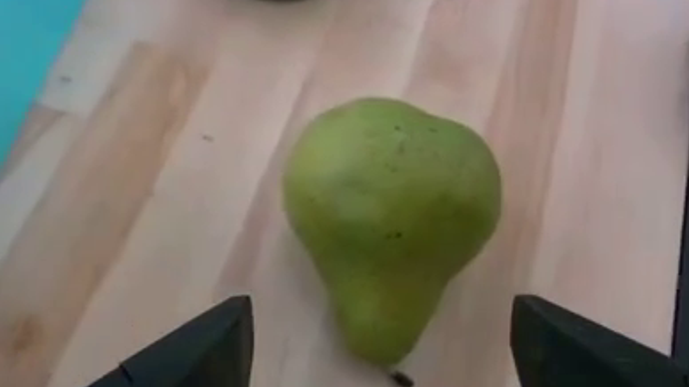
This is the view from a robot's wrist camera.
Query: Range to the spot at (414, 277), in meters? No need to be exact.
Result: ~0.19 m
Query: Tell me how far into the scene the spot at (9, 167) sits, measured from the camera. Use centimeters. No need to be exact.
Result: ~25 cm
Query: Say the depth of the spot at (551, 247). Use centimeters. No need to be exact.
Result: ~25 cm
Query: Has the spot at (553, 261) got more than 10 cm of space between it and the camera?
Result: yes
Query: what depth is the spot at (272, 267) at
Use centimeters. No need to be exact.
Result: ~24 cm
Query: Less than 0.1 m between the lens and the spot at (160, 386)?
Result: yes
